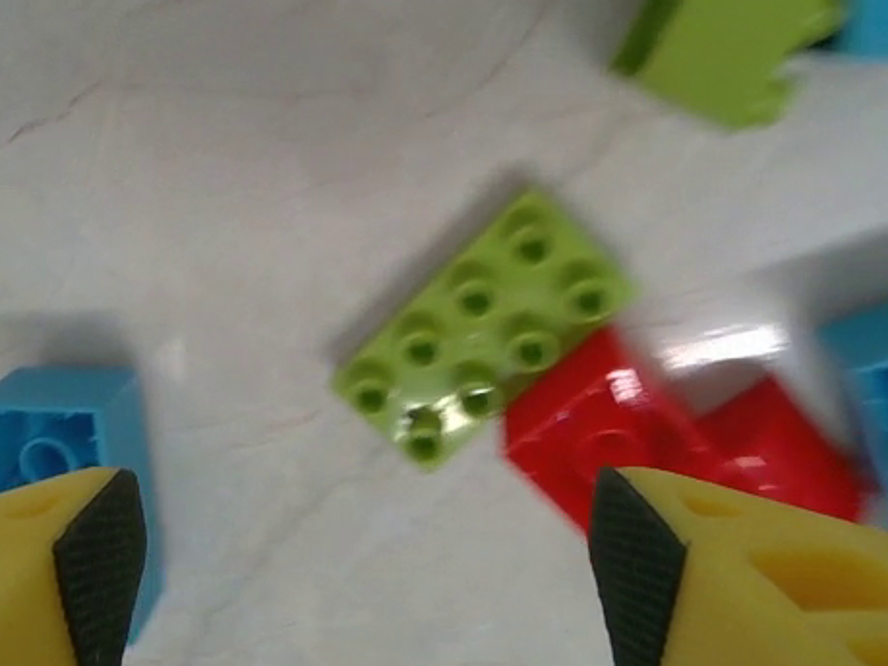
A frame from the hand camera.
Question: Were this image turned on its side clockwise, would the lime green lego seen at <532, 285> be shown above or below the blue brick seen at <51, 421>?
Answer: Below.

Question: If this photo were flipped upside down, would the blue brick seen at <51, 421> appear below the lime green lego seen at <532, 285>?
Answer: No.

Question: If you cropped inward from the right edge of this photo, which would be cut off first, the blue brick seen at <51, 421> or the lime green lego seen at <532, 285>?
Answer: The lime green lego.

